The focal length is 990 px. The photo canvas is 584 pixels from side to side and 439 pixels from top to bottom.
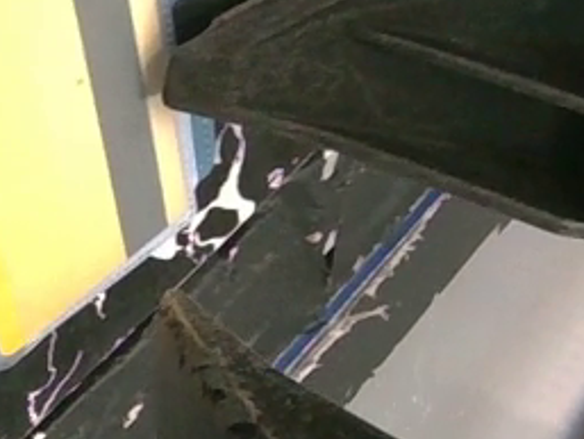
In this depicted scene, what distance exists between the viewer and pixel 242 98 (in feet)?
0.611

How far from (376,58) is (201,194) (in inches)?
3.05

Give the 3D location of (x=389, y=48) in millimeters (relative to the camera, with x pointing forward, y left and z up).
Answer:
(180, -16, 30)

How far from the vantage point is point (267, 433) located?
0.299ft

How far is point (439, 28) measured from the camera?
0.585 feet

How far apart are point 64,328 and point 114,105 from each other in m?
0.061

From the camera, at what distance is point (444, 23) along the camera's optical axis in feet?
0.583

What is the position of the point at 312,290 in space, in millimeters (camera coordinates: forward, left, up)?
(322, -5, -22)

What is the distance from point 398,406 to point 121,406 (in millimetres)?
194

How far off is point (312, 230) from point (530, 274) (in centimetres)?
23.2

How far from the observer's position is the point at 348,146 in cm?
19.1

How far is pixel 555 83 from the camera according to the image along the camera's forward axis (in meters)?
0.178

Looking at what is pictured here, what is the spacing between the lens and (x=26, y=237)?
0.177m

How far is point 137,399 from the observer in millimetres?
265

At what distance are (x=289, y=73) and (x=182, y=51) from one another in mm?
20

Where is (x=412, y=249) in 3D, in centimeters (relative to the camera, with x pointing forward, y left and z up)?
(37.4, -4.0, -1.0)

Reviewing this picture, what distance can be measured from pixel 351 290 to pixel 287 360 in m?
0.035

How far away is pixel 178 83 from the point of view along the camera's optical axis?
0.184 meters
